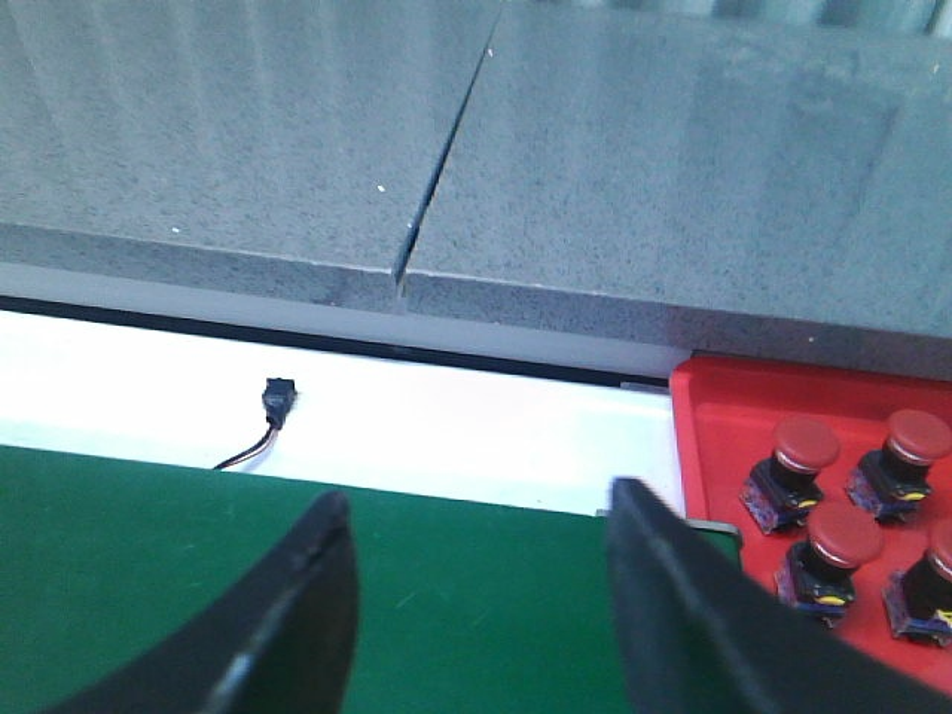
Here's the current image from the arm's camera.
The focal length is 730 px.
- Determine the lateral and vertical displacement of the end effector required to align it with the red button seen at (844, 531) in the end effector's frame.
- 19.1 centimetres right, then 15.9 centimetres down.
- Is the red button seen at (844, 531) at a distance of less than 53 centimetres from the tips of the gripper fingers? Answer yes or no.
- Yes.
